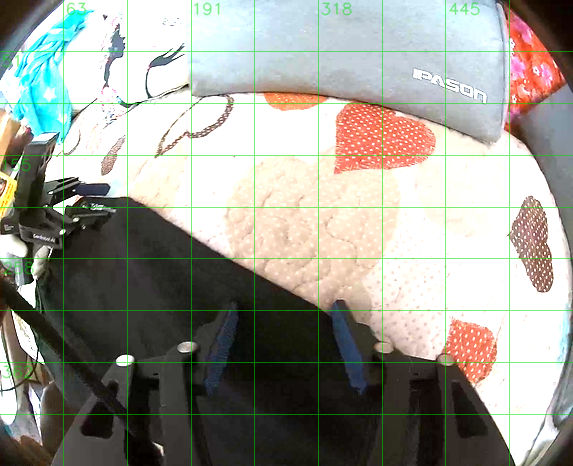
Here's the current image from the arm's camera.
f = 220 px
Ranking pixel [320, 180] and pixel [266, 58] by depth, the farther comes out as pixel [266, 58].
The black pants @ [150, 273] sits 5.6in from the camera.
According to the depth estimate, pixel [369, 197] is 5.1in from the camera.
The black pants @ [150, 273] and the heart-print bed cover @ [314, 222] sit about 4.9in from each other.
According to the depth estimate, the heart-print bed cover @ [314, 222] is 5.2in from the camera.
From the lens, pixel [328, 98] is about 6.8in away.
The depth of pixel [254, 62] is 6.9in.
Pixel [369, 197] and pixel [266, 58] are 7.2in apart.
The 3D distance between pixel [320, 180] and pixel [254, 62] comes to 6.6in.
